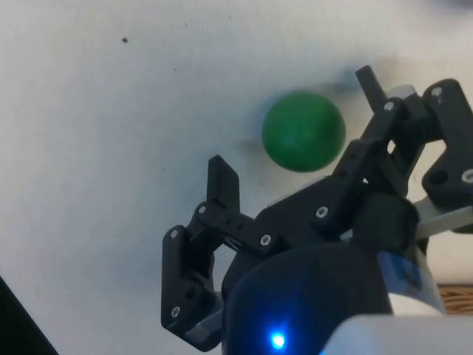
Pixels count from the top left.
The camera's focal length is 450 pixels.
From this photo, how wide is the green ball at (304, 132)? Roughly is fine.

About 4 centimeters, judging by the image.

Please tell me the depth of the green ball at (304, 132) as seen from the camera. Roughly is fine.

The camera is 22 centimeters from the green ball at (304, 132).

